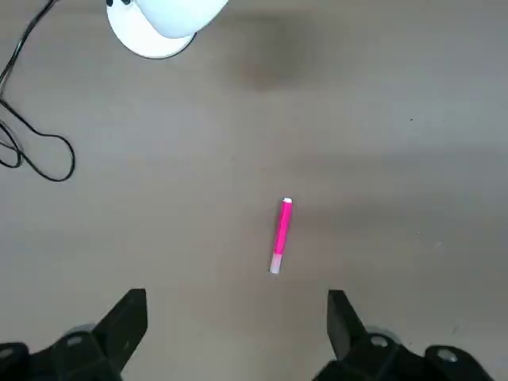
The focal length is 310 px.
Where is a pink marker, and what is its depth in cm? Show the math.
Location: (282, 236)
Opposite edges: (274, 273), (288, 198)
Apparent size = √((288 - 274)² + (273 - 198)²) = 76 px
Actual size ≈ 13.4 cm
Distance from the camera = focal length · actual size / apparent size = 310 · 13.4 / 76 = 54.7 cm
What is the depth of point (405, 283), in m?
0.549
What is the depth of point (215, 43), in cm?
48.2
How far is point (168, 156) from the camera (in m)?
0.509
